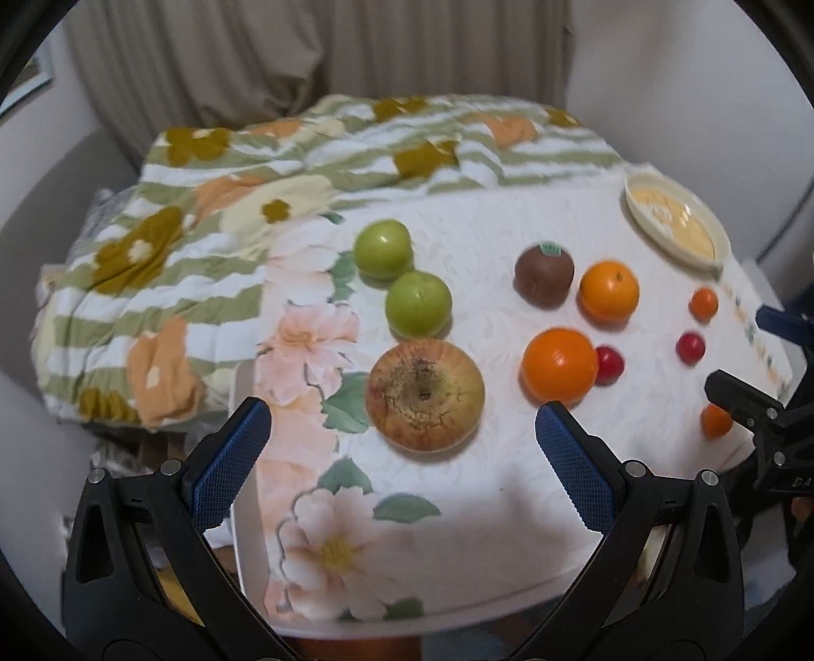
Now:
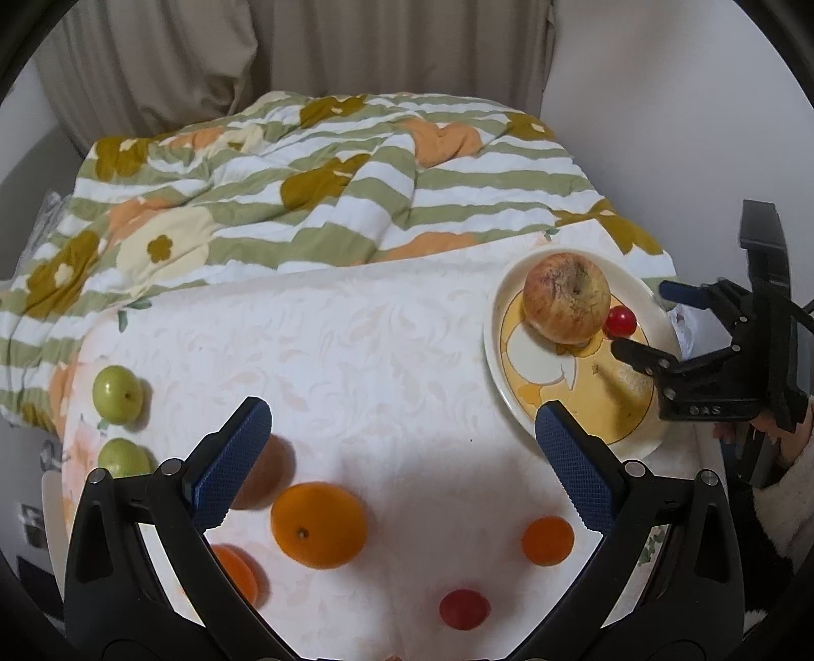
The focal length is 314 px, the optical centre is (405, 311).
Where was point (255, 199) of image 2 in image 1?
[369, 170]
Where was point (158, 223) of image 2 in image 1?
[267, 190]
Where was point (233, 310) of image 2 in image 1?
[467, 199]
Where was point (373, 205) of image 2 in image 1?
[488, 169]
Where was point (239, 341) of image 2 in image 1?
[485, 214]
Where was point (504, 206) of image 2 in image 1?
[572, 175]
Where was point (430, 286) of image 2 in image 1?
[585, 190]
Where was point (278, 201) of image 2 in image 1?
[393, 171]
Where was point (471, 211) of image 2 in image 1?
[549, 178]
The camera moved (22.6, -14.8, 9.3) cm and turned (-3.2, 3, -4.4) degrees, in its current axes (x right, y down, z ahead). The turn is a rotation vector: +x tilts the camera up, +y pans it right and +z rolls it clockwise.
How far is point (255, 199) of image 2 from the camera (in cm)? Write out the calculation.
Same point in image 1: (369, 170)
Lens distortion: too large to triangulate
Depth ≈ 59.0 cm
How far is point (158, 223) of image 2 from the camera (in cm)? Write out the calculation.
Same point in image 1: (267, 190)
Lens distortion: too large to triangulate
Depth ≈ 52.6 cm
